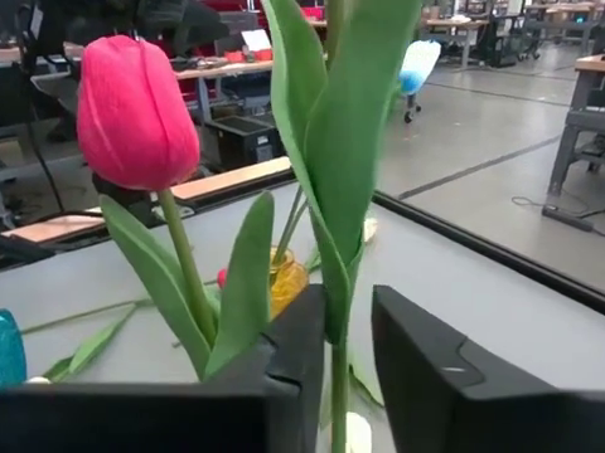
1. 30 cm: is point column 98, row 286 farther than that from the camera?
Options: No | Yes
Yes
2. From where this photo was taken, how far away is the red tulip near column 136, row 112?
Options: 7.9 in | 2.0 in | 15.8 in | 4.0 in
4.0 in
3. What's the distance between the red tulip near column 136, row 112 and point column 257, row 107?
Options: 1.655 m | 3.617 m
3.617 m
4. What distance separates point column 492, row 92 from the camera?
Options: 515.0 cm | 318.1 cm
515.0 cm
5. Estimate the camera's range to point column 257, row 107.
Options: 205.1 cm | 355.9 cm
355.9 cm
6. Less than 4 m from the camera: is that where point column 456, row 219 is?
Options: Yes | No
Yes
